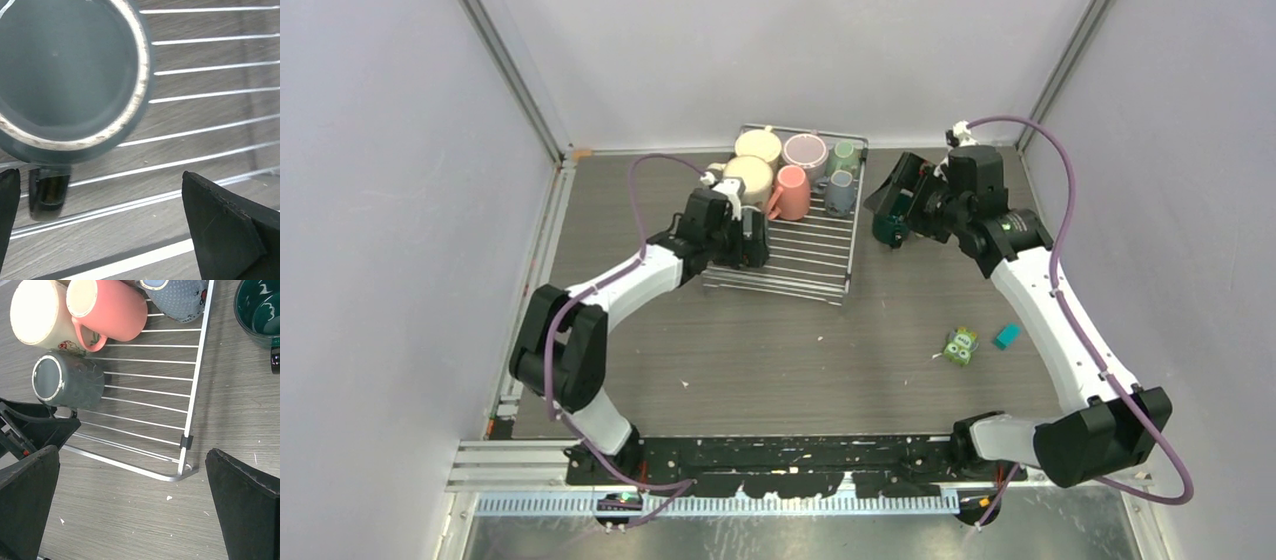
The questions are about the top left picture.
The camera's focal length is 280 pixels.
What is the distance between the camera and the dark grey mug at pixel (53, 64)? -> 10.4 cm.
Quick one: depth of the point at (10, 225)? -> 13.2 cm.
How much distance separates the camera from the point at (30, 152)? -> 10.2 cm.
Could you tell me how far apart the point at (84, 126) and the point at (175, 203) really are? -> 19.4 cm.
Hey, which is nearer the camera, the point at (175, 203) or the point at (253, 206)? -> The point at (253, 206).
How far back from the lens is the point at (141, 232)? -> 26.7 cm.
